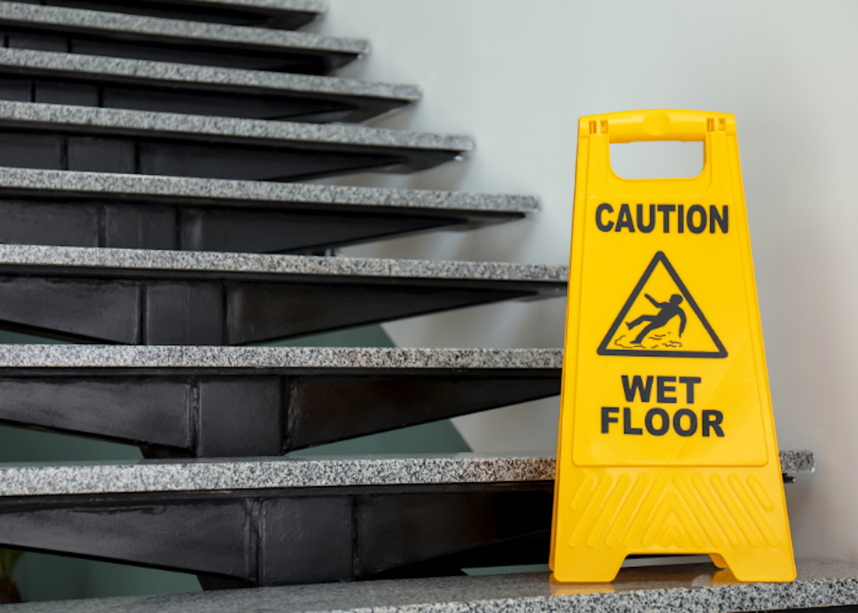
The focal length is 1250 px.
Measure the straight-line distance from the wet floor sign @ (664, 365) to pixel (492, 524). 1.2ft
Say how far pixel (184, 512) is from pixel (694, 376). 2.3ft
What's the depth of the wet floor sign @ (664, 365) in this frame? 5.4ft
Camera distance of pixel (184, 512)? 5.4ft
